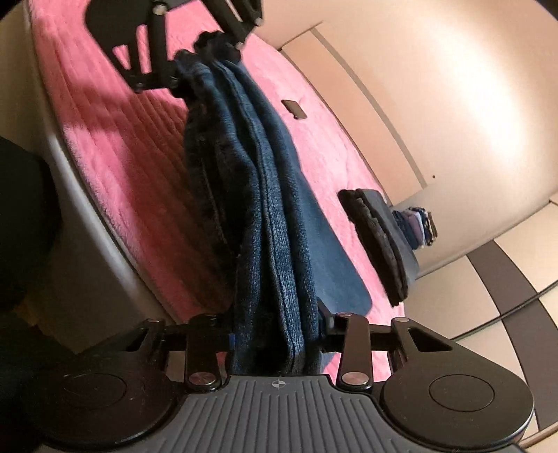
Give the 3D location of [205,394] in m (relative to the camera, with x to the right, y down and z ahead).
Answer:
(-0.016, 0.034, 0.053)

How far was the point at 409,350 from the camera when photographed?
6.8 centimetres

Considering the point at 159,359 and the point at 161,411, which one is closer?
the point at 161,411

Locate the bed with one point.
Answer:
(115, 139)

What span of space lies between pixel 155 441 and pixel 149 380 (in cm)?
1.8

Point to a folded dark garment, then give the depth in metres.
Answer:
(380, 244), 0.636 metres

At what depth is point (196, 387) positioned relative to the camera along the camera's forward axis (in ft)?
0.180

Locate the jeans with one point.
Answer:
(265, 195)

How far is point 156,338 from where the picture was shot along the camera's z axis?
7.7cm

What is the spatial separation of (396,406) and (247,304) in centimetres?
7.0

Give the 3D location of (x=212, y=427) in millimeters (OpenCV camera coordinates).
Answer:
(-12, 36, 43)

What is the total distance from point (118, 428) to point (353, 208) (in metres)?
0.688

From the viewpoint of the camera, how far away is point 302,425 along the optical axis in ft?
0.143

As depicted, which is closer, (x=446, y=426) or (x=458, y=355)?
(x=446, y=426)

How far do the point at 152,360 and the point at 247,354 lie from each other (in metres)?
0.044

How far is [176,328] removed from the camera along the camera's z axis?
0.294 feet

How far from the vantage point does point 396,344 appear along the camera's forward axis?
0.261ft

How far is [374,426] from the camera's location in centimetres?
4.2

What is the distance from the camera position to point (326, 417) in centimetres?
4.5
